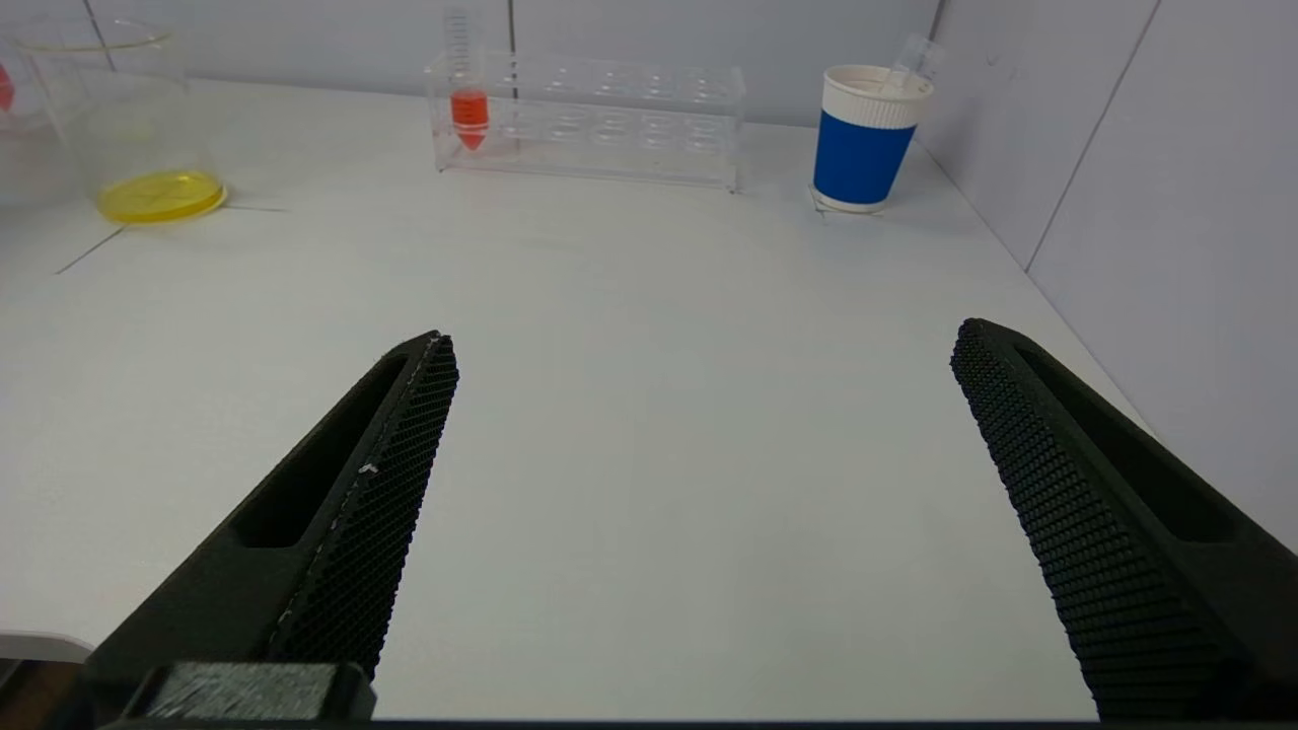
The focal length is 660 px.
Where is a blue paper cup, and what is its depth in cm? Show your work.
Location: (867, 118)
Opposite edges: (864, 212), (880, 67)
Apparent size = √((880 - 864)² + (212 - 67)²) = 146 px
True size ≈ 10.9 cm
Depth = focal length × true size / apparent size = 660 × 10.9 / 146 = 49.3 cm
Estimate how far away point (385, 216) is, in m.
0.451
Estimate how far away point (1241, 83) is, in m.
0.297
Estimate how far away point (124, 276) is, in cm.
37.3
